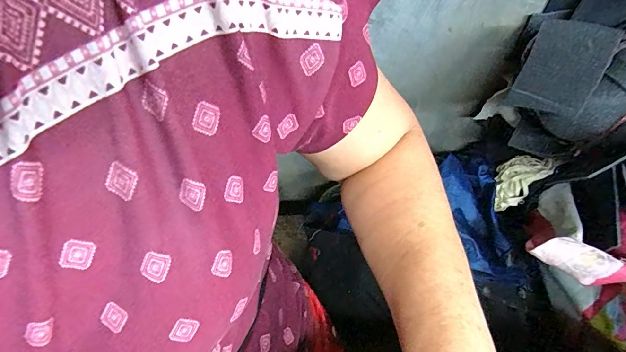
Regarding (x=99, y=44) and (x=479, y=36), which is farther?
(x=479, y=36)

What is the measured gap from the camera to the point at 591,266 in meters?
0.323

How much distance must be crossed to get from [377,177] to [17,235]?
8.43 inches

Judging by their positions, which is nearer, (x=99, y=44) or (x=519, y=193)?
(x=99, y=44)

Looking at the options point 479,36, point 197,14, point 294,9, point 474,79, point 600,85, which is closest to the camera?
point 197,14

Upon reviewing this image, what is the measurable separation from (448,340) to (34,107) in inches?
8.61

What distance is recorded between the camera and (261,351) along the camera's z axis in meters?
0.320

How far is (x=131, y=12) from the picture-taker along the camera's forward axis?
0.127 metres

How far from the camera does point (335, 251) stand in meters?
0.487

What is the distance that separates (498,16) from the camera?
17.49 inches

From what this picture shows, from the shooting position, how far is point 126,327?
0.178 m

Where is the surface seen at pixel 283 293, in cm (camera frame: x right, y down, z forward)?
(-3.1, 12.5, 37.7)

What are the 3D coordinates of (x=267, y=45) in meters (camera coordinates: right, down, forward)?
(-0.021, -0.062, 0.167)

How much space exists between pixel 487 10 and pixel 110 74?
0.458 m

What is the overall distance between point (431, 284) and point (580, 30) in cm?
34.2

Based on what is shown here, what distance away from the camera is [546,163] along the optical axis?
488mm

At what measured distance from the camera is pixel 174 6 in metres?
0.139

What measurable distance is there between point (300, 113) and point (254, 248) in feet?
0.276

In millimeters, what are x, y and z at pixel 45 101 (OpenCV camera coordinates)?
(-94, -26, 125)

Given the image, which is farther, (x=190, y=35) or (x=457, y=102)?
(x=457, y=102)

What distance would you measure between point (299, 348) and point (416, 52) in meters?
0.414

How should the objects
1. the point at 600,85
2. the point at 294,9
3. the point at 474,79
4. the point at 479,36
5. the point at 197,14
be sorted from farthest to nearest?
the point at 474,79, the point at 479,36, the point at 600,85, the point at 294,9, the point at 197,14

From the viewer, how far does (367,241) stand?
0.885 ft
